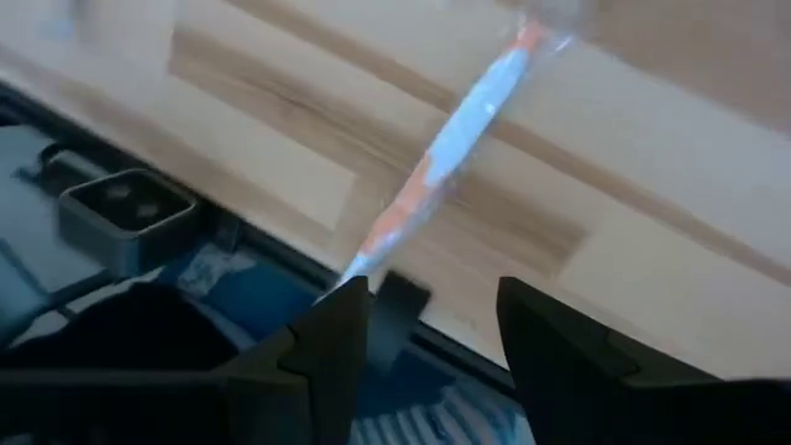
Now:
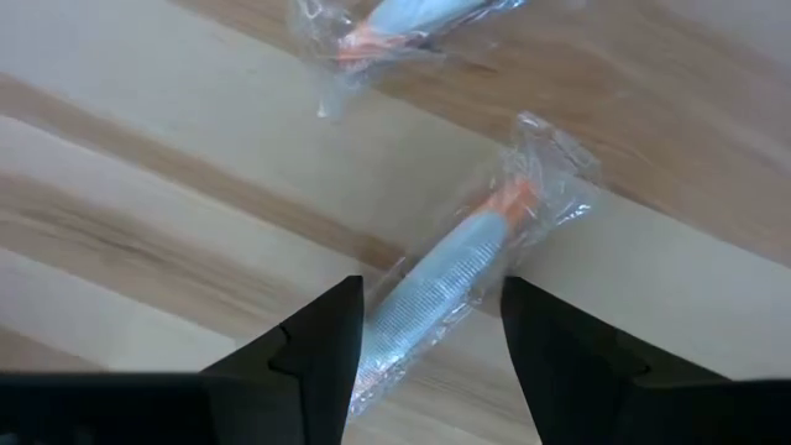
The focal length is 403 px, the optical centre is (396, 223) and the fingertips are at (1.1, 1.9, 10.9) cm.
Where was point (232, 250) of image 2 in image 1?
[363, 104]
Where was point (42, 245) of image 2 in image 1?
[249, 100]
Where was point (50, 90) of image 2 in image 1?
out of view
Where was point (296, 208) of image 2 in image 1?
[406, 71]
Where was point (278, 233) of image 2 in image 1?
[392, 89]
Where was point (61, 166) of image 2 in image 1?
[273, 46]
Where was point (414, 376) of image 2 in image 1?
[454, 197]
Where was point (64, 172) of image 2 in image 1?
[273, 50]
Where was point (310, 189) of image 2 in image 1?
[420, 51]
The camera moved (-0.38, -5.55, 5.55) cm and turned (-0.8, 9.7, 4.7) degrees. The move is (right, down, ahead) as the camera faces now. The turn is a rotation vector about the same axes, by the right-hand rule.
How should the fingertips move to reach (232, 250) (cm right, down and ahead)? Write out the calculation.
Match in image 1: (363, 104)
Lens distortion: small
Without the rotation = (363, 104) rotated by (0.8, -9.7, -4.7) degrees = (282, 100)
Parallax in y = 100 - 250 = -150 px
Pixels from centre = 100 - 223 = -123 px
Depth = (focal length × move down - pixels from centre × move ahead) / parallax = (403 × (-5.55) - (-123) × 5.55) / (-150) = (-2236.65 - (-682.65)) / (-150) = -1554 / (-150) = 10.4 cm
Right of the camera = (x - centre x) × depth / focal length = (232 - 396) × 10.4 / 403 = -4.2 cm
Down from the camera = (y - centre y) × depth / focal length = (250 - 223) × 10.4 / 403 = 0.7 cm
From the fingertips = (right, down, depth) - fingertips = (-4.2, 0.7, 10.4) - (1.1, 1.9, 10.9) = (-5.3, -1.2, -0.5) cm
Between the fingers? no
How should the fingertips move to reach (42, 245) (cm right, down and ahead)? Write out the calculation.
Match in image 1: (249, 100)
Lens distortion: small
Without the rotation = (249, 100) rotated by (0.8, -9.7, -4.7) degrees = (154, 100)
Parallax in y = 100 - 245 = -145 px
Pixels from centre = 100 - 223 = -123 px
Depth = (focal length × move down - pixels from centre × move ahead) / parallax = (403 × (-5.55) - (-123) × 5.55) / (-145) = (-2236.65 - (-682.65)) / (-145) = -1554 / (-145) = 10.7 cm
Right of the camera = (x - centre x) × depth / focal length = (42 - 396) × 10.7 / 403 = -9.4 cm
Down from the camera = (y - centre y) × depth / focal length = (245 - 223) × 10.7 / 403 = 0.6 cm
From the fingertips = (right, down, depth) - fingertips = (-9.4, 0.6, 10.7) - (1.1, 1.9, 10.9) = (-10.5, -1.3, -0.2) cm
Between the fingers? no
